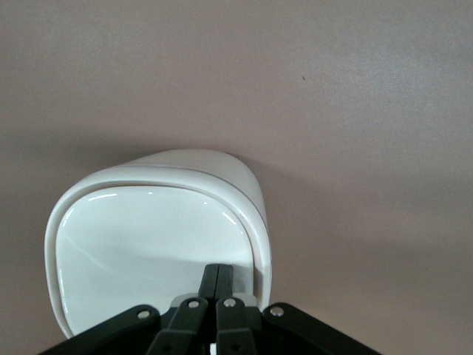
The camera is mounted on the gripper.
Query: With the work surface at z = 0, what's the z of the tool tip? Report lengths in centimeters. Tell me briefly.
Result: The fingertips are 12.9 cm off the work surface.
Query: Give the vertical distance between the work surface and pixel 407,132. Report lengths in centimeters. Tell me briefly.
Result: Relative to the work surface, the height of pixel 407,132 is 0.0 cm.
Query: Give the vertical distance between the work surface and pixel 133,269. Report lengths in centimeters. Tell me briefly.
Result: Measured up from the work surface, pixel 133,269 is at 13.6 cm.
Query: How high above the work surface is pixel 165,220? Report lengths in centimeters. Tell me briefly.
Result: Relative to the work surface, the height of pixel 165,220 is 13.8 cm.
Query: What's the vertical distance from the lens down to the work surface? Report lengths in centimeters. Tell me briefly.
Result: The camera is 26.7 cm above the work surface.
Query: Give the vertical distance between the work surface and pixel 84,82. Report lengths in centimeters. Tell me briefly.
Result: Measured up from the work surface, pixel 84,82 is at 0.0 cm.
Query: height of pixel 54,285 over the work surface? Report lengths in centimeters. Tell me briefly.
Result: Pixel 54,285 is 13.5 cm above the work surface.
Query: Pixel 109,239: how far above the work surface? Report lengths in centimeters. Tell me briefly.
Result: Relative to the work surface, the height of pixel 109,239 is 13.8 cm.
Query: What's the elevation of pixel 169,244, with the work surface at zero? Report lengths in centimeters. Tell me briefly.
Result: Pixel 169,244 is 13.7 cm above the work surface.
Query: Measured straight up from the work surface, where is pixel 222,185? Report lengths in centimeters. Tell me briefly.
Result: Pixel 222,185 is 12.8 cm above the work surface.
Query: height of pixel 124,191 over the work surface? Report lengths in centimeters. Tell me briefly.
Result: Relative to the work surface, the height of pixel 124,191 is 13.7 cm.
